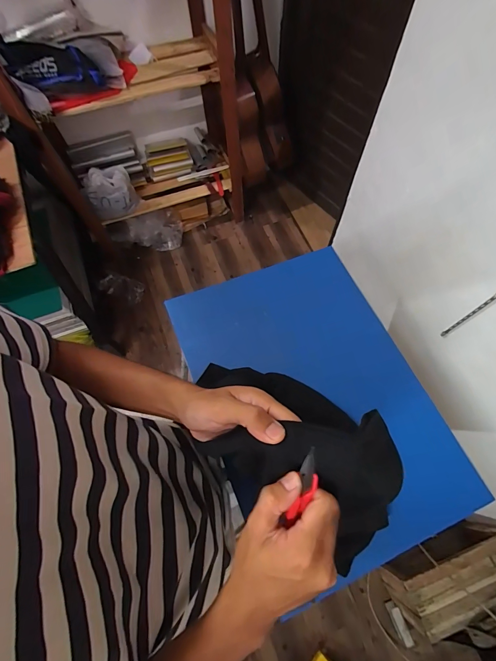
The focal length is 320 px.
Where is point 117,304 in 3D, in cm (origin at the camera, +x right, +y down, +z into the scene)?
(-71.8, -14.4, 177.7)

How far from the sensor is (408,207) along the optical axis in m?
1.198

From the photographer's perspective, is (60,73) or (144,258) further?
(144,258)

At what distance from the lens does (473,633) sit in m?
0.945

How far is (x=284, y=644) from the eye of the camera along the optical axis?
115.6cm

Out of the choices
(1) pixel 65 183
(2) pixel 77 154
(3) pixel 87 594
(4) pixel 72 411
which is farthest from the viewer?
(2) pixel 77 154

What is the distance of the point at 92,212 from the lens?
158.7cm

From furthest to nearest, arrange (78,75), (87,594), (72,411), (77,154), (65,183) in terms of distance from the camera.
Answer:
(77,154)
(65,183)
(78,75)
(72,411)
(87,594)

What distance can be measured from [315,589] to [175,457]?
240mm

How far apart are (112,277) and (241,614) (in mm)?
1795

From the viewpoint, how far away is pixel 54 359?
14.98 inches

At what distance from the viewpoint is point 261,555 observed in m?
0.249

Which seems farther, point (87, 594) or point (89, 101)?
point (89, 101)

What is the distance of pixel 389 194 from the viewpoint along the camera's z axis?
1.228 meters

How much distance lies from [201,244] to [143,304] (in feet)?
1.623

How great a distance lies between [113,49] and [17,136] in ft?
1.693

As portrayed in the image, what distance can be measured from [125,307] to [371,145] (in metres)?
1.381

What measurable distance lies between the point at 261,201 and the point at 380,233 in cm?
86.6

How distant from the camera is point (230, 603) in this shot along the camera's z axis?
0.263 metres

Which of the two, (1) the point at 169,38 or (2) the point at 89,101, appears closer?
(2) the point at 89,101

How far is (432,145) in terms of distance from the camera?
40.62 inches

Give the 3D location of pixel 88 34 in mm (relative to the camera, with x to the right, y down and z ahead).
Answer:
(-593, -1101, 1208)

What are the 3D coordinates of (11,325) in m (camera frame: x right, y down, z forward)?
(-0.247, -0.005, 0.339)
